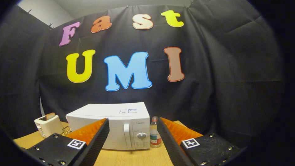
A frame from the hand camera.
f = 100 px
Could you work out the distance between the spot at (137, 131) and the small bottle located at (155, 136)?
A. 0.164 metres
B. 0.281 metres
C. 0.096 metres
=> C.
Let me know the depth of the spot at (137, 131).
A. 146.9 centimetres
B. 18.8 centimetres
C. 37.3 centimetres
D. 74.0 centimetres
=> C.
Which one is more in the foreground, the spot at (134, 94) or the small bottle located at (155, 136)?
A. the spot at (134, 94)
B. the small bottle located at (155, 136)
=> B.
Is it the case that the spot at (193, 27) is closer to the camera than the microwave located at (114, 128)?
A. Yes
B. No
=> B.
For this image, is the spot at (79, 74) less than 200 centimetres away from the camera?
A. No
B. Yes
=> B.
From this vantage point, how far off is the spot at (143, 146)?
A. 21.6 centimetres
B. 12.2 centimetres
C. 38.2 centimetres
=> C.
